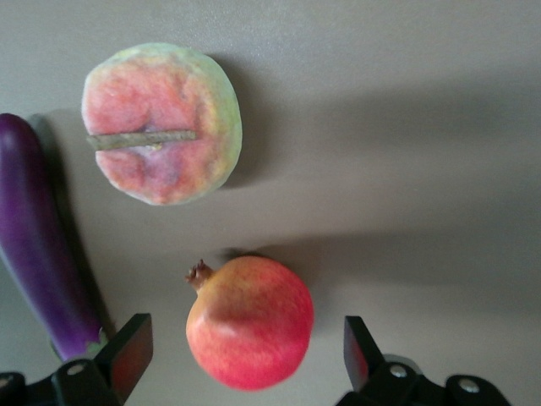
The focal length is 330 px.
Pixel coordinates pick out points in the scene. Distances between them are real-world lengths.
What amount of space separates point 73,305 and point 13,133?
138 millimetres

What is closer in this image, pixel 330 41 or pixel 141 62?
pixel 141 62

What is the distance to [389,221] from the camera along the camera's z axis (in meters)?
0.201

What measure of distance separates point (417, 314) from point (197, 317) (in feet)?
0.474

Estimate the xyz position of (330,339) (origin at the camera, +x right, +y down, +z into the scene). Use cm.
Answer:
(4.3, 10.1, 24.3)

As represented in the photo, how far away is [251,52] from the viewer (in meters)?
0.184

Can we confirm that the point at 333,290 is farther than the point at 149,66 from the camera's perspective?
Yes

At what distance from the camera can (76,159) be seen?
0.237 metres

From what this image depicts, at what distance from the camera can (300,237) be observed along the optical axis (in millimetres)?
218

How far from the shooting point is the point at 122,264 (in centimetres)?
26.3

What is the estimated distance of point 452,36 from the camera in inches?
6.32

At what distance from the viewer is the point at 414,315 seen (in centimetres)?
22.0

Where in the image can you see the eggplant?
(37,229)

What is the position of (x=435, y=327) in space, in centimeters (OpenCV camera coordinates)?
(11.0, 8.3, 21.9)

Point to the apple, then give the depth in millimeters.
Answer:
[250, 331], 168 millimeters

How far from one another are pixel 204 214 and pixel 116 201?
0.071m

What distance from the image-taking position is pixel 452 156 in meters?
0.180

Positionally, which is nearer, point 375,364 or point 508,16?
point 375,364

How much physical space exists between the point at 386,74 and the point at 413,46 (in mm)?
18
